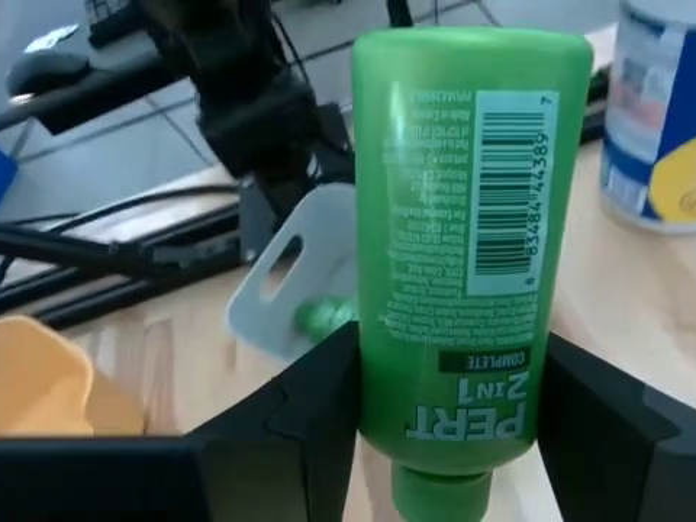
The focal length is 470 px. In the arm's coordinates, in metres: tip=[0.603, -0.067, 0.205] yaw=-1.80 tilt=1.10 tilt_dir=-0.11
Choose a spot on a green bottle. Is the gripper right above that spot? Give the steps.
Green bottle: at (471, 93)
Spot straight below the gripper: (445, 343)
Gap right in the picture ~ 0.014 m
Gap up in the picture ~ 0.005 m
Picture right, in the arm's axes = (cos(yaw), sin(yaw)) = (cos(-1.80), sin(-1.80)) = (-0.227, -0.974)
Picture up, in the arm's axes = (-sin(yaw), cos(yaw)) = (0.974, -0.227)
Move = gap right * picture right + gap up * picture up = 0.014 * (-0.227, -0.974) + 0.005 * (0.974, -0.227) = (0.002, -0.015) m
Goal = tip + move = (0.603, -0.067) + (0.002, -0.015) = (0.605, -0.082) m
Length of the move = sqrt(0.002**2 + (-0.015)**2) = 0.015 m
Lined up (within 0.02 m)? 0.015 < 0.02, so yes
